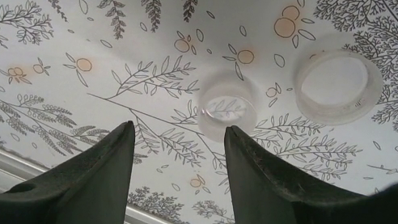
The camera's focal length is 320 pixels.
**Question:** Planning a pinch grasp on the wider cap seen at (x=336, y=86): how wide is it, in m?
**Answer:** 0.046m

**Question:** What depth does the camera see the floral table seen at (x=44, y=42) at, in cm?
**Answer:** 17.4cm

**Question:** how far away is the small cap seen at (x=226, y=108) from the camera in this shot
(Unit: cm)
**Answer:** 18.5cm

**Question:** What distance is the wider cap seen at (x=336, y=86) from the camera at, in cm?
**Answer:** 16.7cm

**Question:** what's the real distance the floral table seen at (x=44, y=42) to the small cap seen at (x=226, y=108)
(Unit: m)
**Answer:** 0.109m

